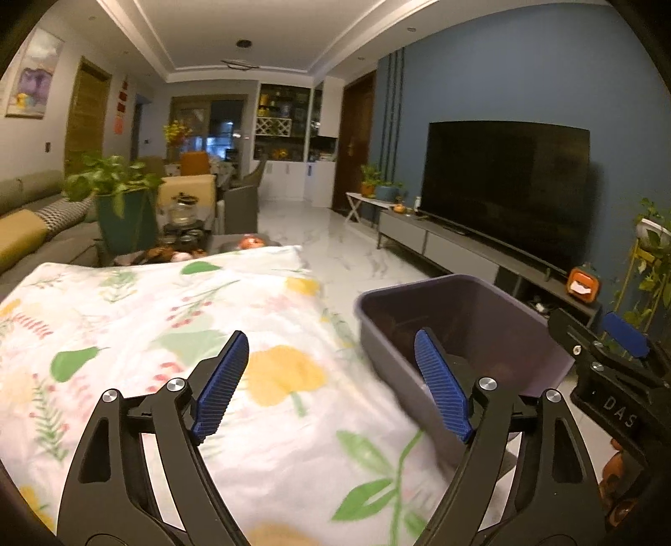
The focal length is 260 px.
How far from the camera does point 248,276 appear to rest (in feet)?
1.213

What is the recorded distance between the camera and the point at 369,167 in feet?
9.126

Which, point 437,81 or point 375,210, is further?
point 375,210

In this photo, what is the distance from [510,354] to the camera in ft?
0.946

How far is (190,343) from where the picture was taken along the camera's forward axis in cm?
22.4

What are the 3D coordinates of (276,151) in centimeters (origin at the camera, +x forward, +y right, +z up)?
(434.5, -105.2, 218.3)

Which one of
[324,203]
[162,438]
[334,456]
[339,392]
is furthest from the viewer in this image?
[324,203]

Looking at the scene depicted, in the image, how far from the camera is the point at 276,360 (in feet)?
0.728

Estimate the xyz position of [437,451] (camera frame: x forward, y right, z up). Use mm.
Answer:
(159, 87, -152)

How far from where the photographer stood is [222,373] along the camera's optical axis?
0.081 metres

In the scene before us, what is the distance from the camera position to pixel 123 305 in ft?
0.907

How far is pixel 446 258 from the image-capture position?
157.8 centimetres

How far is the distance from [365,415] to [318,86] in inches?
197.01

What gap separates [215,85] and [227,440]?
5.192 meters

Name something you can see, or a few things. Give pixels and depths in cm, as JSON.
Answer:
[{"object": "floral tablecloth", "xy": [138, 327], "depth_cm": 24.0}]

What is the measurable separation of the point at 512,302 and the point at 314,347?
0.274 meters

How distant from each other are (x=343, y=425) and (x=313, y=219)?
11.077 ft

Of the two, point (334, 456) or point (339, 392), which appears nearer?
point (334, 456)
